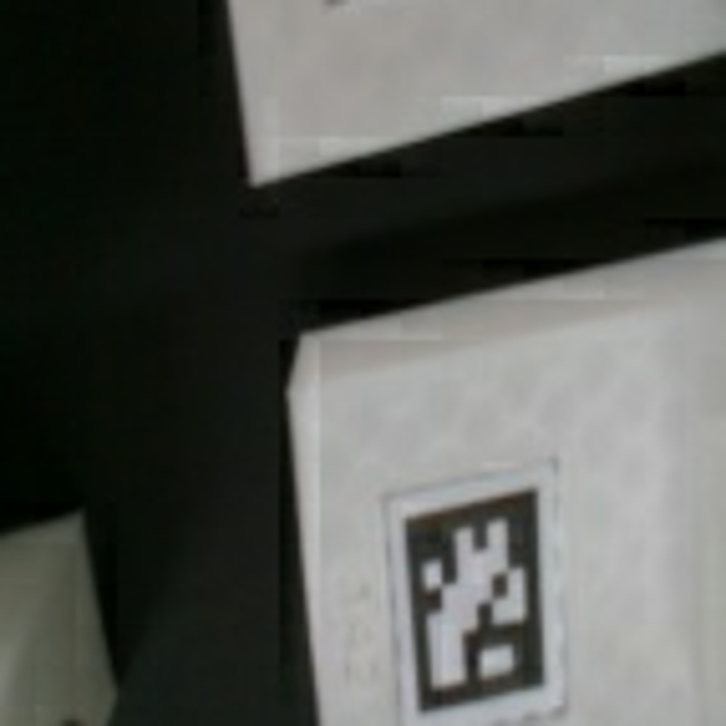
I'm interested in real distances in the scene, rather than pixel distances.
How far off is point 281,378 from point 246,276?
0.035ft

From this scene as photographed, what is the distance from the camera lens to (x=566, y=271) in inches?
4.77

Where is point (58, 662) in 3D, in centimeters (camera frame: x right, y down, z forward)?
(-4.4, 2.5, 12.4)

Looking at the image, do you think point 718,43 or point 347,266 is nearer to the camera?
point 718,43

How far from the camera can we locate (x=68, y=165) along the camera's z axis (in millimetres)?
123

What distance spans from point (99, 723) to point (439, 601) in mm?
57

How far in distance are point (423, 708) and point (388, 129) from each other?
5.2cm

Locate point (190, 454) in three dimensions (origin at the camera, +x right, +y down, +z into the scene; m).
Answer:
(-0.027, 0.008, 0.132)

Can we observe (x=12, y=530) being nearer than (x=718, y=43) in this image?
No

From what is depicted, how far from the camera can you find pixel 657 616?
0.119 metres

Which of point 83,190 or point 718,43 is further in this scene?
point 83,190

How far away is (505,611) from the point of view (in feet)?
0.396

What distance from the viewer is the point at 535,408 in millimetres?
114

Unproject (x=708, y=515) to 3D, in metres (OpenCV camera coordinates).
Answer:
(0.050, 0.012, 0.112)

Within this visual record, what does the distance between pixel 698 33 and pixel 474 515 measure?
49 mm

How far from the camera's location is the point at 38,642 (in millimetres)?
119

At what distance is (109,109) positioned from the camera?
121 millimetres

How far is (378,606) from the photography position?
0.122m

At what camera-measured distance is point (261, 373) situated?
0.128 meters
